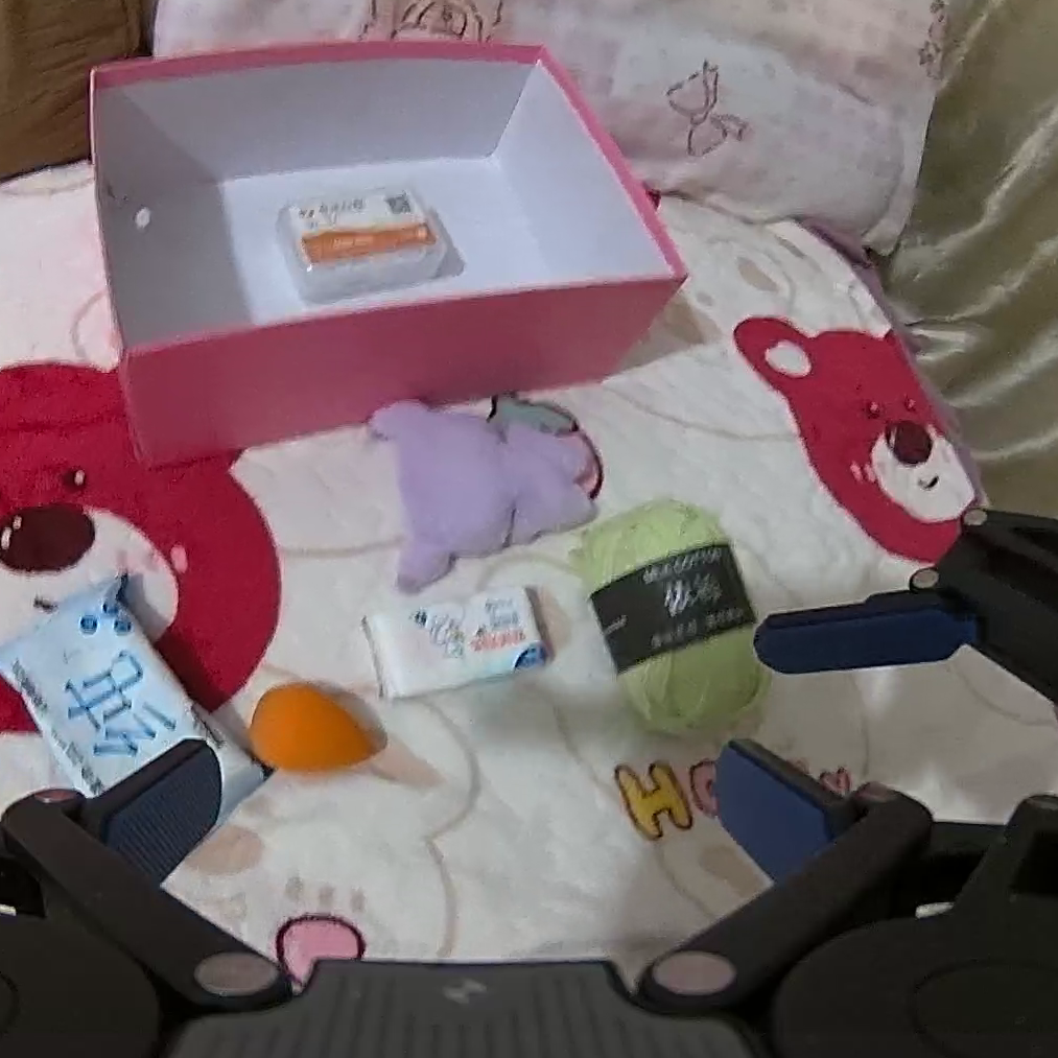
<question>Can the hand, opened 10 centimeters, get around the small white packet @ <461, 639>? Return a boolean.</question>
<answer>true</answer>
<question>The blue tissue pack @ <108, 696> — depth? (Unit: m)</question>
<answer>0.31 meters</answer>
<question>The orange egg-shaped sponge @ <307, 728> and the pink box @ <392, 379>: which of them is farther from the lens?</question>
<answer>the pink box</answer>
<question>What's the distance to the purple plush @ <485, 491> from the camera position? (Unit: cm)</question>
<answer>39 centimeters</answer>
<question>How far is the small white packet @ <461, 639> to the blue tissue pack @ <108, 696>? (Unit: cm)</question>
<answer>17 centimeters</answer>
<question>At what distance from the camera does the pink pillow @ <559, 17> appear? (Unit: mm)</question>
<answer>443 millimeters</answer>
